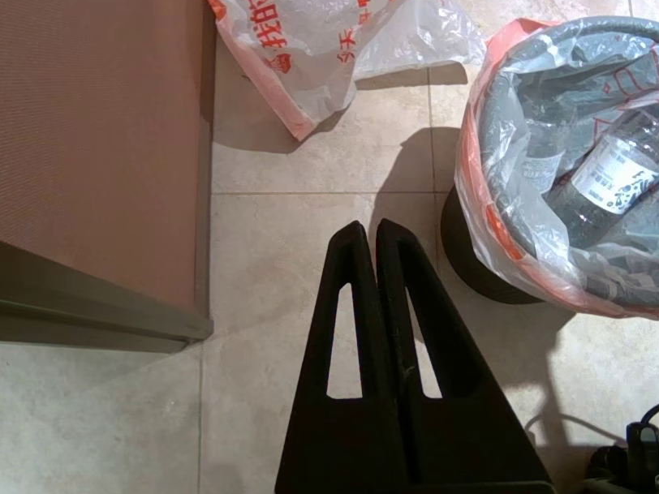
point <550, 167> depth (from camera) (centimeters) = 54.6
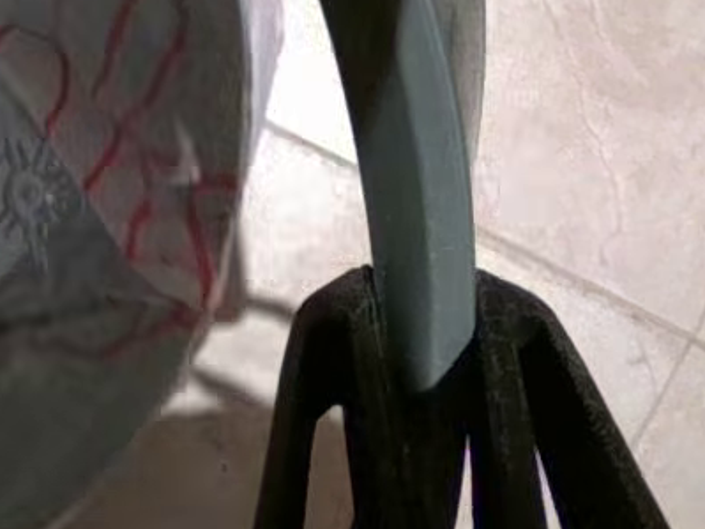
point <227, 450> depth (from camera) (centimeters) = 54.1
